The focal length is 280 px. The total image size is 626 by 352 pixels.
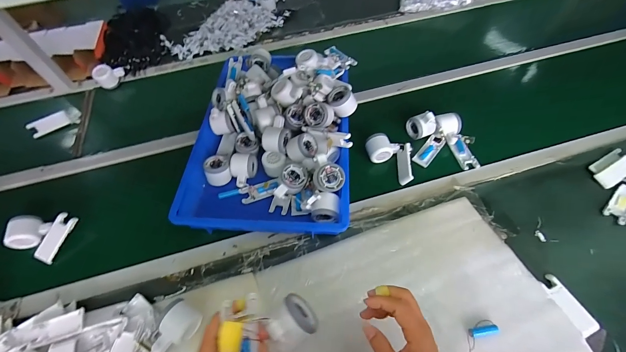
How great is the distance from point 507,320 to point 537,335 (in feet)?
0.168

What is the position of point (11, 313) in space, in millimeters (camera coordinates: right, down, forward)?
(-578, 263, 532)

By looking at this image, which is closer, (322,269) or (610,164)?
(322,269)

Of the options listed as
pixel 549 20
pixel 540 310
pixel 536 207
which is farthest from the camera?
pixel 549 20

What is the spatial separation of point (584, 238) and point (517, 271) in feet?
0.577

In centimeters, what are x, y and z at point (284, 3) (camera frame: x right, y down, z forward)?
(-12.0, -71.0, 114.4)

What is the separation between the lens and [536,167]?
2.161 ft

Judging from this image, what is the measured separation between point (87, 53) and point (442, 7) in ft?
4.155

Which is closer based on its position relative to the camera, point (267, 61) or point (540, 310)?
point (540, 310)

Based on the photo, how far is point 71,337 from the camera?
49.3 cm

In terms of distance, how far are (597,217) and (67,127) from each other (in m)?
1.404

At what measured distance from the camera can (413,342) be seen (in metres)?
0.308

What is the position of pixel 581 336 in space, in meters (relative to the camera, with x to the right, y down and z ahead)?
(0.464, 0.277, 0.479)

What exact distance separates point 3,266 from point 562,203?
133.4 cm

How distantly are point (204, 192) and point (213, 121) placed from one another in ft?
0.571

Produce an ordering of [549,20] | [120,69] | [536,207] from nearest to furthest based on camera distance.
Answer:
[536,207] < [120,69] < [549,20]

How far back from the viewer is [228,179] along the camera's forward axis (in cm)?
65.4

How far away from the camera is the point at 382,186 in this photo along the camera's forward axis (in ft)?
2.361

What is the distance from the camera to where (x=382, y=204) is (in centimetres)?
63.3

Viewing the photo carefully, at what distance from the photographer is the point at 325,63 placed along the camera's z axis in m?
0.721

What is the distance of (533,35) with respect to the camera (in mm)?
1230

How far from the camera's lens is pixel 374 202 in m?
0.640

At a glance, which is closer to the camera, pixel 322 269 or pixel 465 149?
pixel 322 269
